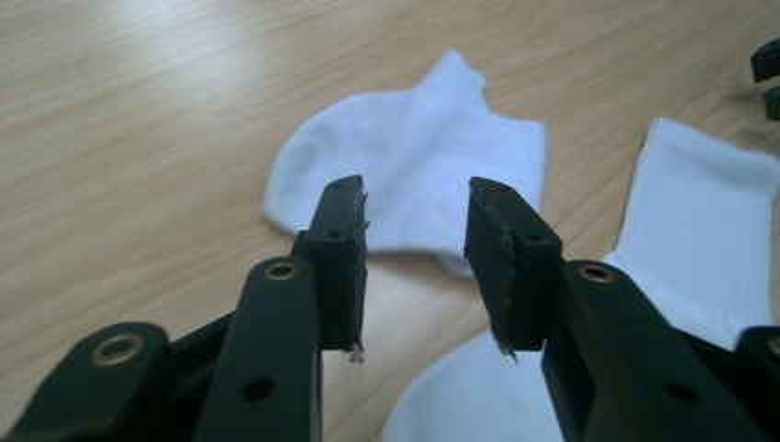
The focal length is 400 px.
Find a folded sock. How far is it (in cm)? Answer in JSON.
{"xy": [414, 166], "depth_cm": 18.4}
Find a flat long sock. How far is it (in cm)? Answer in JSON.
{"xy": [709, 242], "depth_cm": 19.0}
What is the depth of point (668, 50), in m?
0.281
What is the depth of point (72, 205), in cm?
17.7
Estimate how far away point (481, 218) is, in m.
0.100
